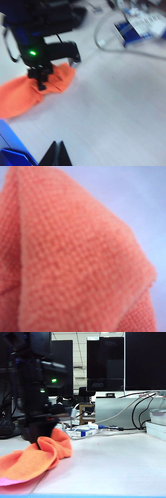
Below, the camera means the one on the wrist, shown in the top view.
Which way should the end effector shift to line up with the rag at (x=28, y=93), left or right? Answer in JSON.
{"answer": "left"}
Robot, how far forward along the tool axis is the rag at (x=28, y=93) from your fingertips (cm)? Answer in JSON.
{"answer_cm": 26.6}
